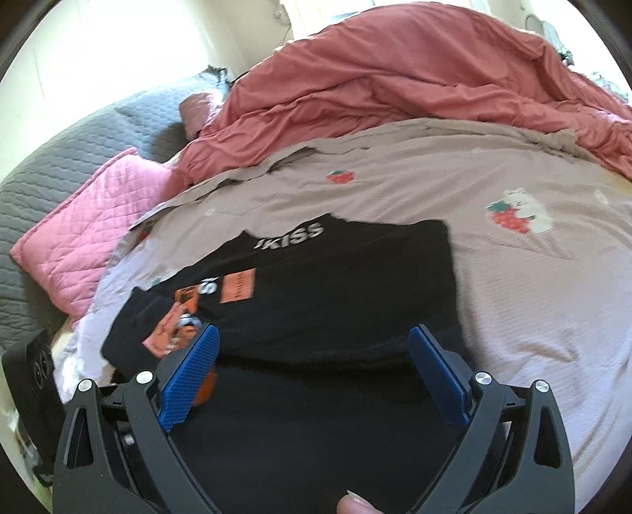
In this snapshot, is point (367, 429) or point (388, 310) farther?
point (388, 310)

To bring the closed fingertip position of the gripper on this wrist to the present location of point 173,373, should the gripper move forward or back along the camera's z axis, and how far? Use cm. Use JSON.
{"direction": "back", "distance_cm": 5.7}

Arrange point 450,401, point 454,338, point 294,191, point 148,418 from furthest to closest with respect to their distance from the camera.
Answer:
point 294,191 → point 454,338 → point 450,401 → point 148,418

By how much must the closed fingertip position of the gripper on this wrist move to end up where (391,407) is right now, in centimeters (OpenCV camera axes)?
(5.2, 6.4, 1.0)

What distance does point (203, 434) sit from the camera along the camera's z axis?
15.4cm

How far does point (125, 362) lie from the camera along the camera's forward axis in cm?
22.8

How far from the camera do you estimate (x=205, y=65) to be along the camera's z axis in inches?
55.15

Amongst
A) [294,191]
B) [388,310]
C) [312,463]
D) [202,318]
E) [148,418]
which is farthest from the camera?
[294,191]

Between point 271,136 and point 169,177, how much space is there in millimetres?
458

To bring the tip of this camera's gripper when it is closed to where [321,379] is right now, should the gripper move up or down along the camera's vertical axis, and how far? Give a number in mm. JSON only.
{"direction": "down", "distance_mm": 56}

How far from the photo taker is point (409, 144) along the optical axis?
1.344 ft

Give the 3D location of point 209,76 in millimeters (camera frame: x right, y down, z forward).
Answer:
(-789, -1391, 1320)

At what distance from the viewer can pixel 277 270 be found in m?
0.288

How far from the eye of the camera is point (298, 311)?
23.2 centimetres

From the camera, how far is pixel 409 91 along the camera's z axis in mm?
421

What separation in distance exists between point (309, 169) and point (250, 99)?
1.074 ft

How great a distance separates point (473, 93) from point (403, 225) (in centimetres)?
41.2

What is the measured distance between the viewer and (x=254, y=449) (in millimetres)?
139

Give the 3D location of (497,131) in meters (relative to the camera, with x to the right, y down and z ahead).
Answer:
(0.377, -0.264, 0.338)

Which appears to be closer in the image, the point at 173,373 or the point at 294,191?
the point at 173,373

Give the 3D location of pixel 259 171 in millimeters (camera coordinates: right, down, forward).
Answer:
(-136, -222, 567)

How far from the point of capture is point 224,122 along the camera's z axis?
0.684 meters

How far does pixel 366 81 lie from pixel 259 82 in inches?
11.45

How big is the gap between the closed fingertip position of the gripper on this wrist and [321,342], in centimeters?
7.7

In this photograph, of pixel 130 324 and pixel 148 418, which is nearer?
pixel 148 418

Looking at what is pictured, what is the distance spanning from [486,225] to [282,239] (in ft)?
0.867

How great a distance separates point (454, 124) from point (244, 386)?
556mm
